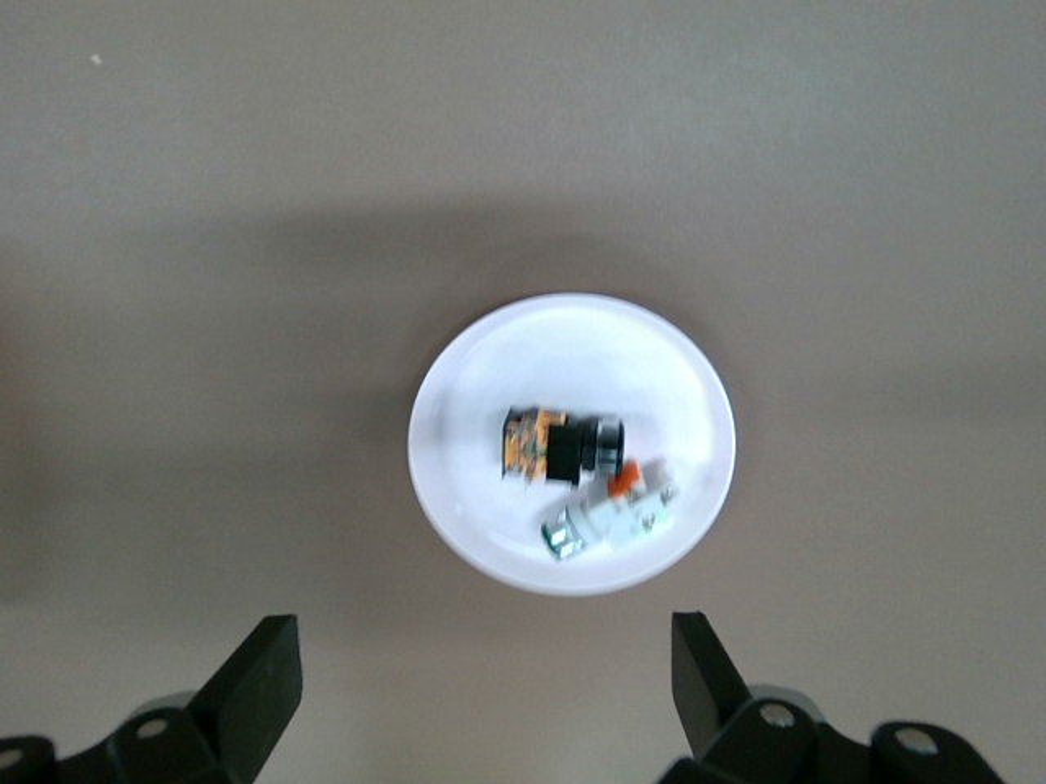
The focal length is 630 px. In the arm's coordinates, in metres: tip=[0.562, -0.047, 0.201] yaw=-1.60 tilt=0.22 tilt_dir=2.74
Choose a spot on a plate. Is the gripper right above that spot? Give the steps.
Plate: at (564, 351)
Going straight down, the gripper lands at: (532, 384)
Gap right in the image ≈ 0.018 m
Gap up in the image ≈ 0.020 m
Image right, in the arm's axes = (cos(yaw), sin(yaw)) = (cos(-1.60), sin(-1.60)) = (-0.029, -1.000)
Image up, in the arm's axes = (-sin(yaw), cos(yaw)) = (1.000, -0.029)
Move = gap right × image right + gap up × image up = 0.018 × (-0.029, -1.000) + 0.020 × (1.000, -0.029) = (0.019, -0.019) m
Target = tip + move = (0.562, -0.047) + (0.019, -0.019) = (0.581, -0.066) m
Distance to move = √(0.019² + (-0.019)²) = 0.027 m
Lined up (within 0.02 m)? 0.027 ≥ 0.02, so no
